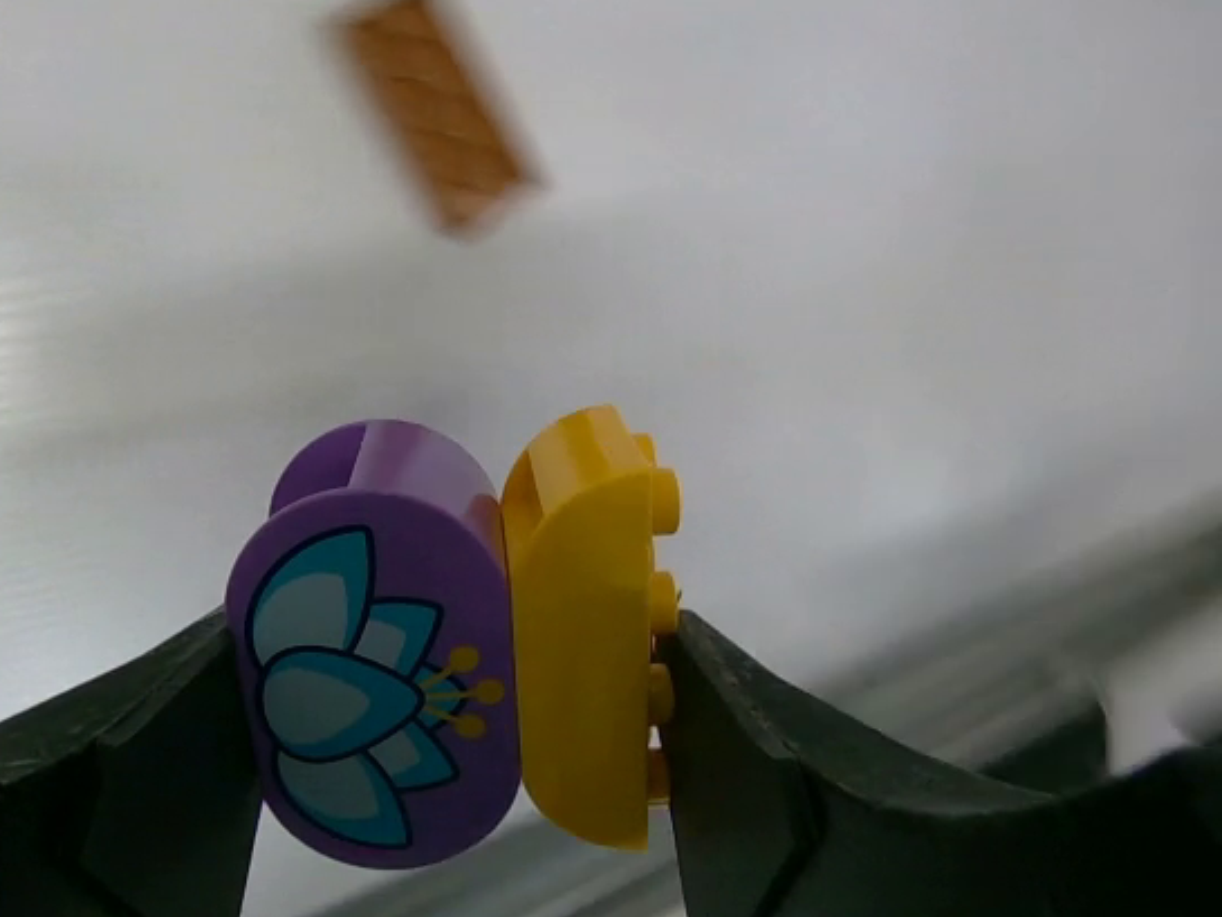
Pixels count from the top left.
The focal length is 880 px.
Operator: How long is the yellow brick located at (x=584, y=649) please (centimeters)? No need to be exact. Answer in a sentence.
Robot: The maximum extent of the yellow brick located at (x=584, y=649) is roughly 6 centimeters.
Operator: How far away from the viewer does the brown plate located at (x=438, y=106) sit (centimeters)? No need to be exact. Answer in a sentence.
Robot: In camera coordinates, the brown plate located at (x=438, y=106) has a depth of 25 centimeters.
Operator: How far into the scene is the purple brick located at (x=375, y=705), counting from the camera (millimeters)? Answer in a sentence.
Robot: Relative to the camera, the purple brick located at (x=375, y=705) sits at a depth of 122 millimeters.
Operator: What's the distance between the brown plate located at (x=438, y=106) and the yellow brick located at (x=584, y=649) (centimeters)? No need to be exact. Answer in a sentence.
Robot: The straight-line distance between the brown plate located at (x=438, y=106) and the yellow brick located at (x=584, y=649) is 19 centimeters.
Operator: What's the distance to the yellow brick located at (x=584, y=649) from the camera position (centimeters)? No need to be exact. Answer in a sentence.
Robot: The yellow brick located at (x=584, y=649) is at a depth of 12 centimeters.
